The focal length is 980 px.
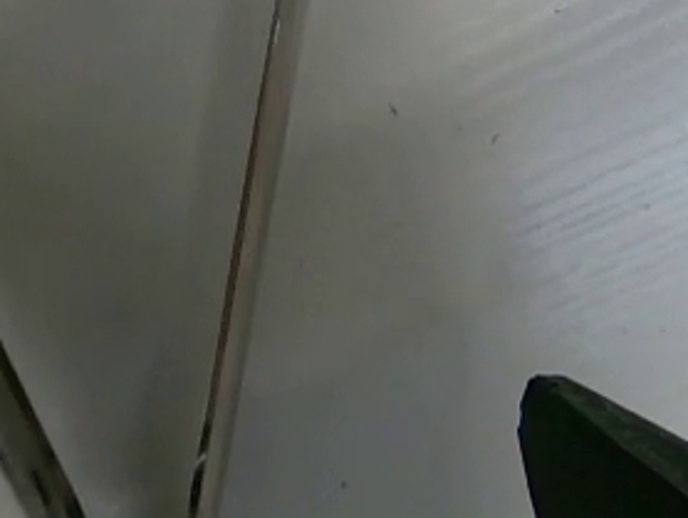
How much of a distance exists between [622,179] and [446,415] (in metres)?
0.052

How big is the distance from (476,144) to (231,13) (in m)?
0.045

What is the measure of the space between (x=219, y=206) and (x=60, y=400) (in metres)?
0.049

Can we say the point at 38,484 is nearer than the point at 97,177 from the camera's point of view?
No

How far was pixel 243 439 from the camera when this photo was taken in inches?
7.14

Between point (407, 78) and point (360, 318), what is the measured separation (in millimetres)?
43

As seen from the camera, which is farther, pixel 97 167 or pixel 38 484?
pixel 38 484

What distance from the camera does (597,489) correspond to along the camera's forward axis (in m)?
0.122

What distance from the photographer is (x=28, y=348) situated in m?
0.171

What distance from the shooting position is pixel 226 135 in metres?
0.157

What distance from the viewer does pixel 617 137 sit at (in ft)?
0.529

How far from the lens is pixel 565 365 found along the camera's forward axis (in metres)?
0.178

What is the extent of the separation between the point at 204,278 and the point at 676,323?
0.083 m

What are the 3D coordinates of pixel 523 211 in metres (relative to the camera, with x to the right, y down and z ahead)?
(0.029, -0.008, 0.166)

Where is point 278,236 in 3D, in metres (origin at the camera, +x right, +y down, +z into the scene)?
(-0.011, -0.004, 0.165)

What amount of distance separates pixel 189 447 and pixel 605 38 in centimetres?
10.2

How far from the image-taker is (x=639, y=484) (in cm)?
11.0

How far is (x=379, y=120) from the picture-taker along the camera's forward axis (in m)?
0.158

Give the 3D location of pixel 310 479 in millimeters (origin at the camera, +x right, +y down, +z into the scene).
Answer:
(-7, 42, 186)

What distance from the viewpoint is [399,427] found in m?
0.182
